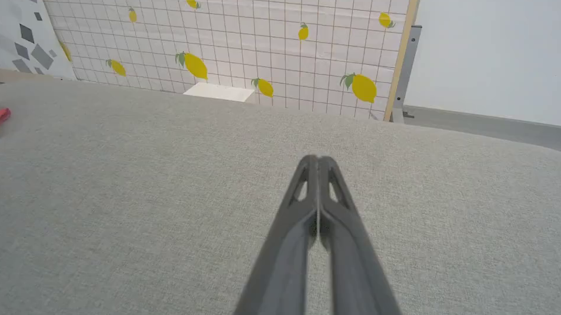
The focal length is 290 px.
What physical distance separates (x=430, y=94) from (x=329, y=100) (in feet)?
1.310

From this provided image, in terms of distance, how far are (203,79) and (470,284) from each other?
1.007m

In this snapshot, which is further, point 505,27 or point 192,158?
point 505,27

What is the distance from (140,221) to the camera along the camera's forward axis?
27.5cm

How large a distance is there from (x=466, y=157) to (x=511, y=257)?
0.153 meters

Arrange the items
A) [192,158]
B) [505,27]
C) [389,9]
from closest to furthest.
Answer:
[192,158], [389,9], [505,27]

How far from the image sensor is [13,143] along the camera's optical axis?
0.378m

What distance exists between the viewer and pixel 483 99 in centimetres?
96.6

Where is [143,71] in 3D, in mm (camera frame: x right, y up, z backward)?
(-513, 325, -1107)

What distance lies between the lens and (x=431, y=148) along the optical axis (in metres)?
0.369

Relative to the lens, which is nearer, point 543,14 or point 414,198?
point 414,198

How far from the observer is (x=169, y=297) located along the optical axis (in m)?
0.224

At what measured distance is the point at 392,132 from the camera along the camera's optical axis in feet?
1.319

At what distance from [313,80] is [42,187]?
29.86 inches

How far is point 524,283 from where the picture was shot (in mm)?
220

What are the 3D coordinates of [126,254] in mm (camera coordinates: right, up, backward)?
(-125, -79, -251)

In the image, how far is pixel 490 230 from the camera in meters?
0.262

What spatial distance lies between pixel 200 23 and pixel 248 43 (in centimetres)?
16.6

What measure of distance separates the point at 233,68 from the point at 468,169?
82.2 centimetres

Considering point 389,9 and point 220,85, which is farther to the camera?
point 220,85

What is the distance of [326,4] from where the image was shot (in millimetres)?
771

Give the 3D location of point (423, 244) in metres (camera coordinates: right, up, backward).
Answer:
(0.125, -0.077, -0.247)

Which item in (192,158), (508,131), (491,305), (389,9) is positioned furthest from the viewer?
(508,131)
